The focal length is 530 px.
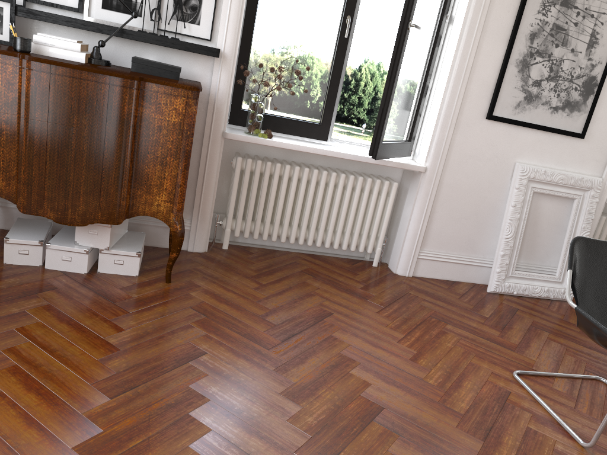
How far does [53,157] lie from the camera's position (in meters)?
2.83

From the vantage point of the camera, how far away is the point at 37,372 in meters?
2.21

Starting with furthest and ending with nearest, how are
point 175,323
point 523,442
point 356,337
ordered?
point 356,337 → point 175,323 → point 523,442

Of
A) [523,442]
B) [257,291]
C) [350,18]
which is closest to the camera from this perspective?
[523,442]

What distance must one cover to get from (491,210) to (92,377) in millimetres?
3274

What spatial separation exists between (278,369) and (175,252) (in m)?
1.04

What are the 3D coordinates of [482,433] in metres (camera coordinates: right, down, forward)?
(0.83, 0.90, 2.43)

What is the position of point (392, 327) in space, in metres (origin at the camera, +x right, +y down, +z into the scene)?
(0.56, 0.56, 3.32)

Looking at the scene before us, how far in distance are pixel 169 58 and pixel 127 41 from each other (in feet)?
0.90

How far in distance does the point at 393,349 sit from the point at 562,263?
220 centimetres

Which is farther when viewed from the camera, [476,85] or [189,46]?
[476,85]

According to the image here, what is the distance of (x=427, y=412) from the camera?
8.21 ft

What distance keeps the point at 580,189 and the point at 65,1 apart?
4024 millimetres

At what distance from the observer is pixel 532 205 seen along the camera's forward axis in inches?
171

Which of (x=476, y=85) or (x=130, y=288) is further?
(x=476, y=85)

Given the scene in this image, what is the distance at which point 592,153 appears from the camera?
14.1 ft

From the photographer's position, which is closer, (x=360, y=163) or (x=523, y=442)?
(x=523, y=442)

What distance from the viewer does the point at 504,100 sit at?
13.0ft

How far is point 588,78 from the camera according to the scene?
4037mm

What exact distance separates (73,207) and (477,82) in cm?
291

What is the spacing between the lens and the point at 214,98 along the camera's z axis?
11.6ft

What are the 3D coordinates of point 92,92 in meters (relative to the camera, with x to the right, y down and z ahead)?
(-1.11, -0.77, 2.76)

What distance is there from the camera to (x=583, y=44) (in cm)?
393
